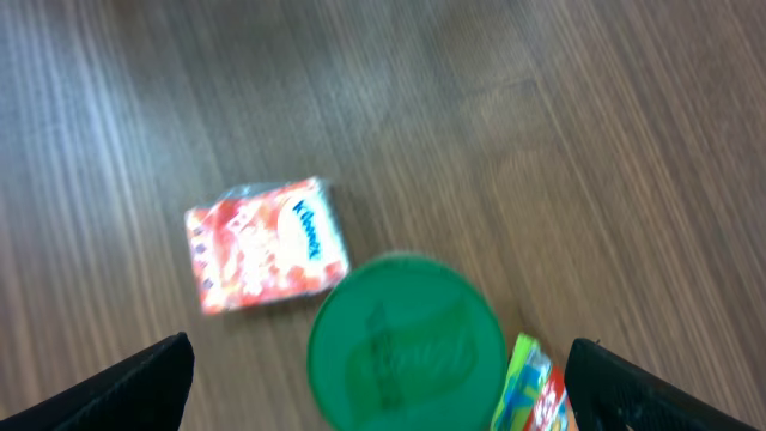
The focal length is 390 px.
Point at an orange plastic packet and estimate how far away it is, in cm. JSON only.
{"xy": [269, 256], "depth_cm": 18.8}
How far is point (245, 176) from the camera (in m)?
0.218
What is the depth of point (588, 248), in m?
0.207
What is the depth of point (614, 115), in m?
0.211
